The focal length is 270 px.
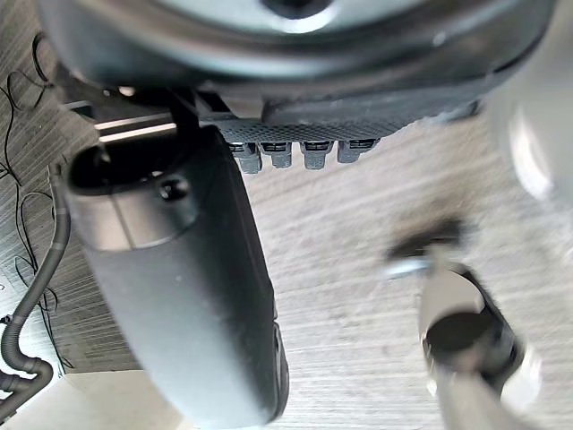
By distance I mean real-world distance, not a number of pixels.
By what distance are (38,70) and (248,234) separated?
3.995 ft

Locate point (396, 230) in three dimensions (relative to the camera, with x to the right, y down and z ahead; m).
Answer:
(0.252, 0.029, 0.662)

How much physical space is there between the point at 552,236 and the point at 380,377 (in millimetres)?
581

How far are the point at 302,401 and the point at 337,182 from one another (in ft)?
2.62

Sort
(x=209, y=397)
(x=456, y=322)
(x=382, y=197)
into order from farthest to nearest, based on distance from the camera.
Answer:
1. (x=382, y=197)
2. (x=456, y=322)
3. (x=209, y=397)

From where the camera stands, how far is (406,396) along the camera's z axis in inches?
32.06

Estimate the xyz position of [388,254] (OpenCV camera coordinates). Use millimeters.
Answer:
(242, 91, 689)

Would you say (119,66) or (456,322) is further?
(456,322)

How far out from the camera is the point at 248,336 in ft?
0.21

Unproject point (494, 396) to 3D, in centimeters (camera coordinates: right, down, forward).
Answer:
(21.2, 18.6, 28.4)

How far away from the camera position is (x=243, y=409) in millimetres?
73

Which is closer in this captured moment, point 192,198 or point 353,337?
point 192,198

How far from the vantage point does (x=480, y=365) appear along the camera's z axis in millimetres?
308

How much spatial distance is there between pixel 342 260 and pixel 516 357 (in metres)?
0.45

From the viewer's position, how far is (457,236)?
61.8 cm

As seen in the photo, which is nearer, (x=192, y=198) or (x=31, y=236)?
(x=192, y=198)

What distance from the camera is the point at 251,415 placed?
7.6 centimetres

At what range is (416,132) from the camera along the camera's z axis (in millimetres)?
578

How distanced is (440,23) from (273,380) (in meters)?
0.09

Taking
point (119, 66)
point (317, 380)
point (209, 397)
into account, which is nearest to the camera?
point (119, 66)

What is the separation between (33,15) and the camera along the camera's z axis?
79.6 cm

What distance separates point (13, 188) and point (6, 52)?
51.9 centimetres

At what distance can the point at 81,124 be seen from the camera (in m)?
0.87
